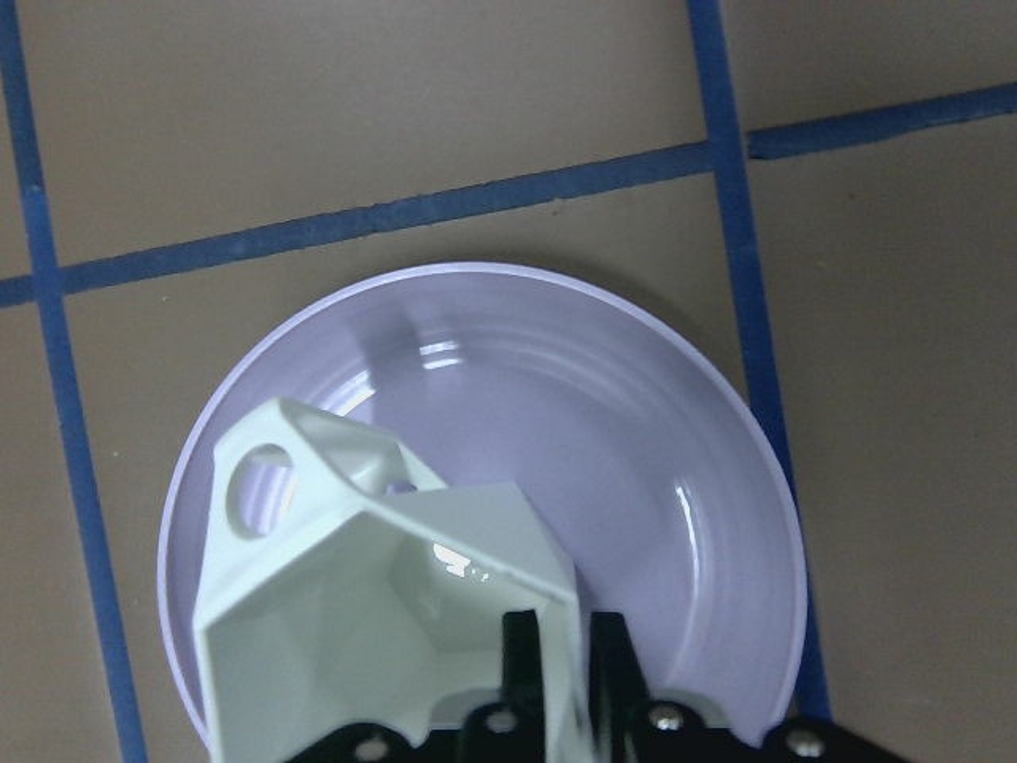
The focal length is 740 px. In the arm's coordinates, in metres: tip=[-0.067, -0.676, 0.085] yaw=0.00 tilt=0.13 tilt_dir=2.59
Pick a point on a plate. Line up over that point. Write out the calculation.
Plate: pixel (528, 377)
Going straight down, the gripper lands at: (569, 648)
Gap right in the picture ~ -0.015 m
Gap up in the picture ~ 0.057 m
Picture right, in the arm's axes = (cos(yaw), sin(yaw)) = (cos(0.00), sin(0.00)) = (1.000, 0.000)
Picture up, in the arm's axes = (-sin(yaw), cos(yaw)) = (0.000, 1.000)
Move = gap right * picture right + gap up * picture up = -0.015 * (1.000, 0.000) + 0.057 * (0.000, 1.000) = (-0.015, 0.057) m
Goal = tip + move = (-0.067, -0.676) + (-0.015, 0.057) = (-0.082, -0.619) m
Distance to move = sqrt((-0.015)**2 + 0.057**2) = 0.059 m
Lined up before the move (within 0.02 m)? 0.059 >= 0.02, so no
